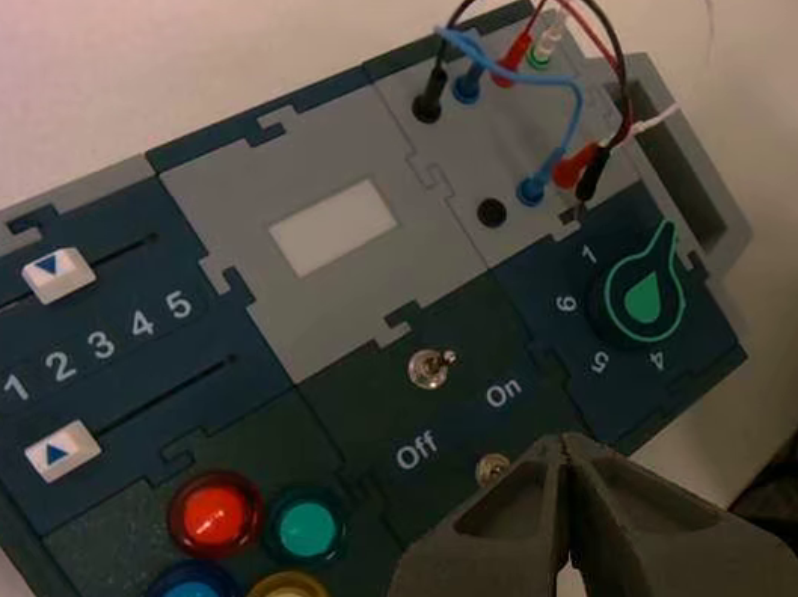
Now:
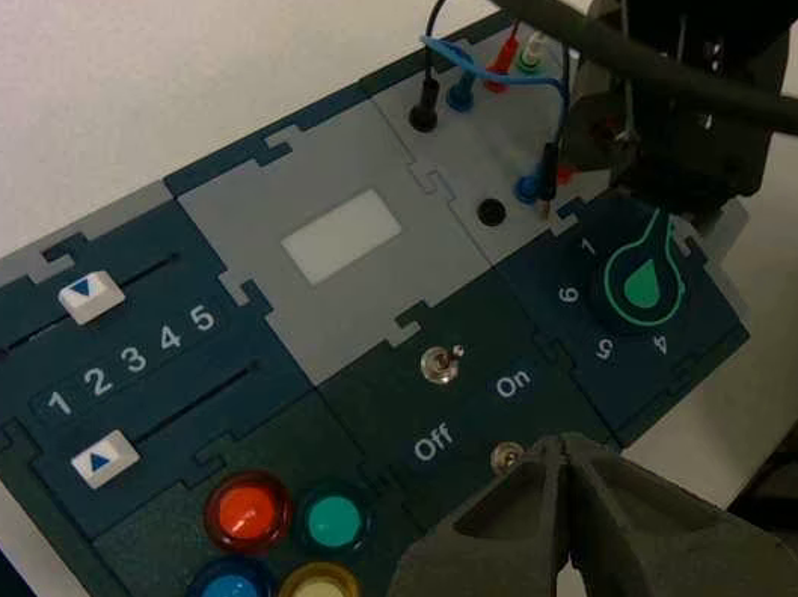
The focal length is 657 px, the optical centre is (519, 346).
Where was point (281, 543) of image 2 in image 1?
[249, 550]
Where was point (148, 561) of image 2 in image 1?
[103, 563]
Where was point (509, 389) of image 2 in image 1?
[499, 399]
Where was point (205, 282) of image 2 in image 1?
[184, 267]
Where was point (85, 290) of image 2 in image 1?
[51, 267]
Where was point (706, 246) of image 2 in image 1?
[709, 262]
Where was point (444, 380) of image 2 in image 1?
[432, 386]
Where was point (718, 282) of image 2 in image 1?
[719, 300]
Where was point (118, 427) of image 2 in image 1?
[79, 417]
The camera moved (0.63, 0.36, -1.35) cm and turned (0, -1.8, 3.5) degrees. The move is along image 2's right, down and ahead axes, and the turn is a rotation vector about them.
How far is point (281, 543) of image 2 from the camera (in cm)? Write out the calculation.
In image 1: (249, 550)
Lens distortion: small
Without the rotation = (249, 550) rotated by (0, 1.8, -3.5) degrees = (286, 563)
Parallax in y = 563 - 543 = 20 px
Pixels from centre = 563 - 346 = 217 px
Depth = (focal length × move down - pixels from centre × move ahead) / parallax = (657 × 0.36 - 217 × (-1.35)) / 20 = (236.52 - (-292.95)) / 20 = 529.47 / 20 = 26.5 cm
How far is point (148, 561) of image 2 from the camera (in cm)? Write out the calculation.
In image 1: (103, 563)
Lens distortion: small
Without the rotation = (103, 563) rotated by (0, 1.8, -3.5) degrees = (145, 583)
Parallax in y = 583 - 561 = 22 px
Pixels from centre = 583 - 346 = 237 px
Depth = (focal length × move down - pixels from centre × move ahead) / parallax = (657 × 0.36 - 237 × (-1.35)) / 22 = (236.52 - (-319.95)) / 22 = 556.47 / 22 = 25.3 cm
